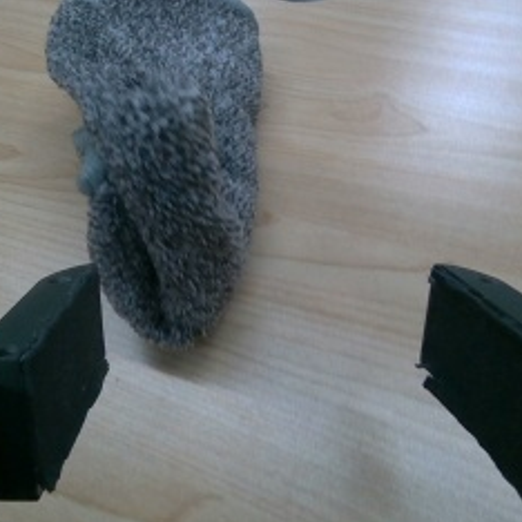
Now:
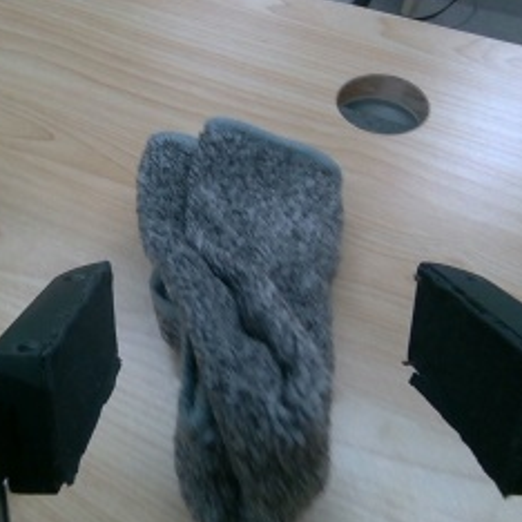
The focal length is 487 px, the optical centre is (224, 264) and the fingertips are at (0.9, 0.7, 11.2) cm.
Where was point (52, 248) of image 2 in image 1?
out of view
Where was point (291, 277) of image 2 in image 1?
[202, 97]
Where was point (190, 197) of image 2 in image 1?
[99, 37]
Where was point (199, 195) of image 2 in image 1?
[107, 33]
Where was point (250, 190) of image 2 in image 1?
[161, 30]
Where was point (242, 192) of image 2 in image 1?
[151, 32]
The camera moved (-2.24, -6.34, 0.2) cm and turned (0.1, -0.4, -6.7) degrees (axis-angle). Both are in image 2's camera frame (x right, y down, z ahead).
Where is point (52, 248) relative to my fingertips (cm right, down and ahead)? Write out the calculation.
Same point in image 1: out of view, so can't triangulate
Estimated depth ≈ 22.0 cm
Right of the camera = (x − centre x) × depth / focal length = (52 − 224) × 22.0 / 487 = -7.8 cm
Down from the camera = (y − centre y) × depth / focal length = (248 − 264) × 22.0 / 487 = -0.7 cm
From the fingertips = (right, down, depth) − fingertips = (-7.8, -0.7, 22.0) − (0.9, 0.7, 11.2) = (-8.7, -1.4, 10.8) cm
Between the fingers? no
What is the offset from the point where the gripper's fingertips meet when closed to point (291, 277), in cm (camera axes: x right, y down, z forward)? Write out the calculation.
Same point in image 1: (202, 97)
Lens distortion: small
Without the rotation = (202, 97) rotated by (-0.1, 0.4, 6.7) degrees = (225, 97)
Parallax in y = 97 − 277 = -180 px
Pixels from centre = 97 − 264 = -167 px
Depth = (focal length × move down − pixels from centre × move ahead) / parallax = (487 × (-6.34) − (-167) × 0.2) / (-180) = (-3087.58 − (-33.4)) / (-180) = -3054.18 / (-180) = 17.0 cm
Right of the camera = (x − centre x) × depth / focal length = (291 − 224) × 17.0 / 487 = 2.3 cm
Down from the camera = (y − centre y) × depth / focal length = (277 − 264) × 17.0 / 487 = 0.5 cm
From the fingertips = (right, down, depth) − fingertips = (2.3, 0.5, 17.0) − (0.9, 0.7, 11.2) = (1.4, -0.2, 5.8) cm
Between the fingers? no
